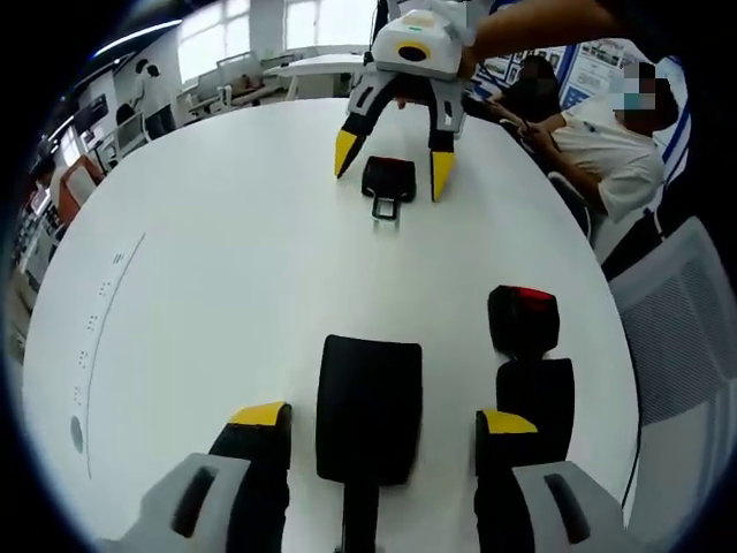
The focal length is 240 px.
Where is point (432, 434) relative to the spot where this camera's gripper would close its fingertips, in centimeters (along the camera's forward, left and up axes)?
(0.7, -2.8, -2.1)

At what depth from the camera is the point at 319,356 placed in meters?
0.141

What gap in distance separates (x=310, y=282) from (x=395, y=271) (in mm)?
62

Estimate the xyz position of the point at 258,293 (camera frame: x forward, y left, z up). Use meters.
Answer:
(0.158, 0.084, 0.003)

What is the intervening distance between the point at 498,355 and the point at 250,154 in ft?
1.190

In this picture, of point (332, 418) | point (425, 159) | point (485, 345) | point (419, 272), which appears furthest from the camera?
point (425, 159)

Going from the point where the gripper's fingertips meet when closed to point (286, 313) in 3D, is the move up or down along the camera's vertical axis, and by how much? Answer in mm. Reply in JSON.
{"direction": "up", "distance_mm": 47}

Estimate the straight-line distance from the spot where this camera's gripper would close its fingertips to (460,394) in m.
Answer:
0.051

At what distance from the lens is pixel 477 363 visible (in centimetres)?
14.7

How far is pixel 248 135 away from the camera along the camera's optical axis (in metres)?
0.299

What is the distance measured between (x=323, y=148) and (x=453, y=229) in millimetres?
202

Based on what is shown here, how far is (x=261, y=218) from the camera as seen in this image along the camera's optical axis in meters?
0.195

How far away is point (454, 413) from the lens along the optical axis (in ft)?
0.426

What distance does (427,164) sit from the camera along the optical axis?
267mm

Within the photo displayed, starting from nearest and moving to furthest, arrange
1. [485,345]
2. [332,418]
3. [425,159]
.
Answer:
[332,418] < [485,345] < [425,159]

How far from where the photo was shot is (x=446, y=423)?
0.127 m

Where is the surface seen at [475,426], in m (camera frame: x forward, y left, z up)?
(0.126, -0.059, -0.079)

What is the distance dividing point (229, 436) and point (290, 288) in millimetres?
108

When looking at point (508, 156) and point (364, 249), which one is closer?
point (364, 249)

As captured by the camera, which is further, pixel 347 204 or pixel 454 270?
pixel 347 204

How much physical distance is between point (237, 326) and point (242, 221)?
0.345 ft

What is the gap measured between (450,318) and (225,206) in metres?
0.235

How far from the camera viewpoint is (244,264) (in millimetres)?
169

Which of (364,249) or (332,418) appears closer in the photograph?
(332,418)

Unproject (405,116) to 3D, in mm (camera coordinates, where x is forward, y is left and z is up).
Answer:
(364, -51, 336)

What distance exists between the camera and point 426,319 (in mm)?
160

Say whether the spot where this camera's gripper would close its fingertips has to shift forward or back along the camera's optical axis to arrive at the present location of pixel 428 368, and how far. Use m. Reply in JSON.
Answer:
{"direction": "forward", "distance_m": 0.028}
